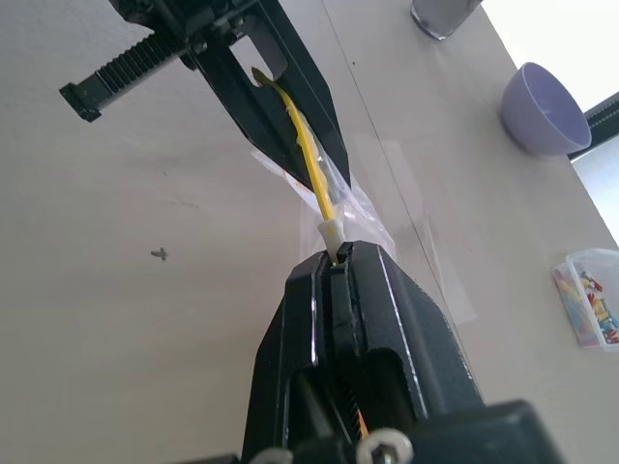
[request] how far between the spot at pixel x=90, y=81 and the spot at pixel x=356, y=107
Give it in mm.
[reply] 260 millimeters
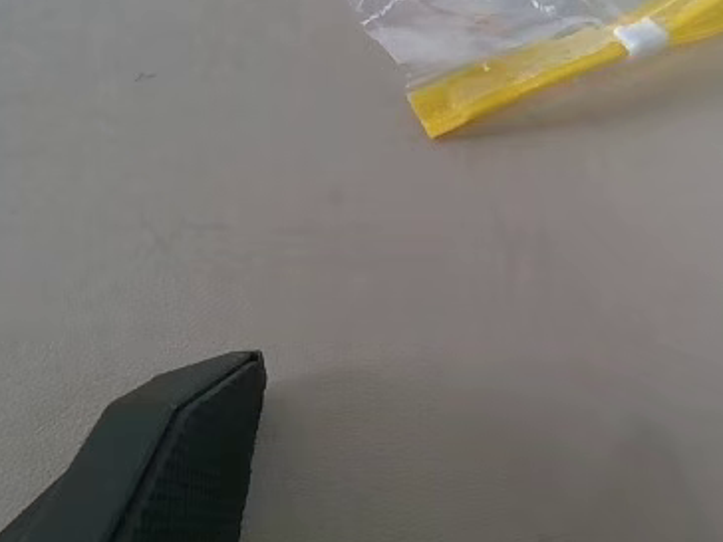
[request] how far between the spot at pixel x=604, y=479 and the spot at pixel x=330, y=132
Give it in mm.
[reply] 72 millimeters
